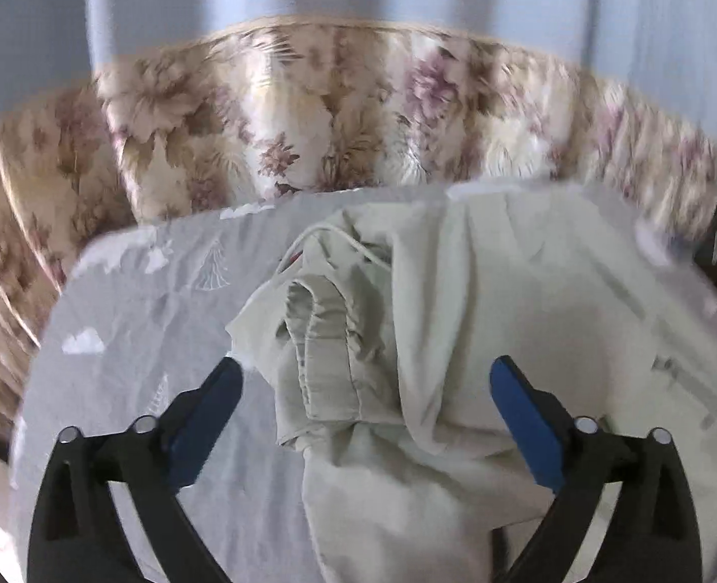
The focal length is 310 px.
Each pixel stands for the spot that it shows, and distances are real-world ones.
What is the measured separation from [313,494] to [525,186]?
0.538m

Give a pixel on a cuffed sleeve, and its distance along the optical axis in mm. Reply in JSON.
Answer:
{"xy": [323, 349], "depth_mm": 199}

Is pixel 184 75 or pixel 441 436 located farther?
pixel 184 75

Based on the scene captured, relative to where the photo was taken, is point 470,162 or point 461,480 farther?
point 470,162

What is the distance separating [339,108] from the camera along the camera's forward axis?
0.430 m

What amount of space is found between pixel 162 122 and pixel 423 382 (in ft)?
1.452

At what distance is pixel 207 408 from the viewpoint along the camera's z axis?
81 millimetres

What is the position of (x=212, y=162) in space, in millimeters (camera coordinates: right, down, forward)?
(-236, -204, 435)

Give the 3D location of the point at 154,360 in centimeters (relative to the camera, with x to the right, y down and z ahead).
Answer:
(-18.2, 6.4, 23.3)

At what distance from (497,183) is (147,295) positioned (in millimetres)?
523

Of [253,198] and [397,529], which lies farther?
[253,198]

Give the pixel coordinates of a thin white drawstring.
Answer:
(363,251)

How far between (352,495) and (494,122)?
2.001ft

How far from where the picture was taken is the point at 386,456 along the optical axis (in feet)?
0.613

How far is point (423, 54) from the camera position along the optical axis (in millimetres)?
355

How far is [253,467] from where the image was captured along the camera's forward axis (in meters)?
0.181

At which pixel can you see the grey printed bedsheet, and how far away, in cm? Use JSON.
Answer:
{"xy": [150, 314], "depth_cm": 26.9}

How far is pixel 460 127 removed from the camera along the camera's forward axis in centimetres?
47.2

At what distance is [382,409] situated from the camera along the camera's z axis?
18.6 cm

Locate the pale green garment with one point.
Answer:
[490,314]

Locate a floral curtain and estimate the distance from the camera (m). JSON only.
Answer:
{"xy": [312, 126], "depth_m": 0.369}

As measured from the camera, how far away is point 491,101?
0.467 metres
